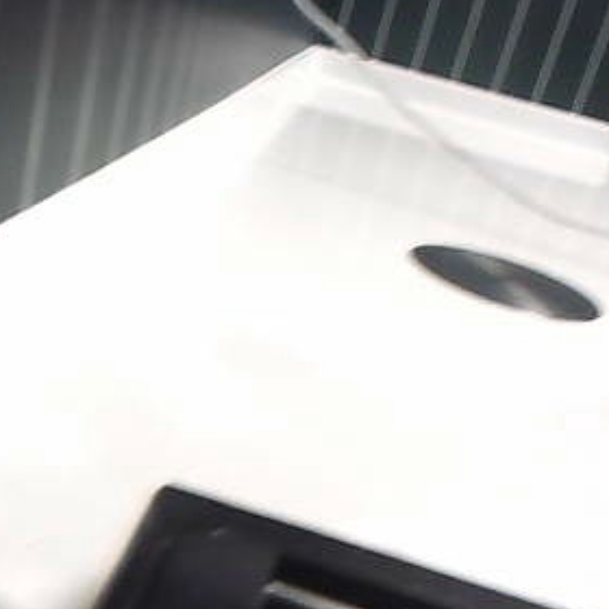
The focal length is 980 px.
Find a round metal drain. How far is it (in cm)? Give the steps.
Pixel: (505, 281)
Edge pixels: (414, 252), (598, 313)
Apparent size = √((598 - 414)² + (313 - 252)²) = 194 px
True size ≈ 16.3 cm
Distance = focal length × true size / apparent size = 980 × 16.3 / 194 = 82.3 cm
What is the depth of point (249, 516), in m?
0.399
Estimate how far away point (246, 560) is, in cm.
36.7
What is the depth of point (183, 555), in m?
0.360
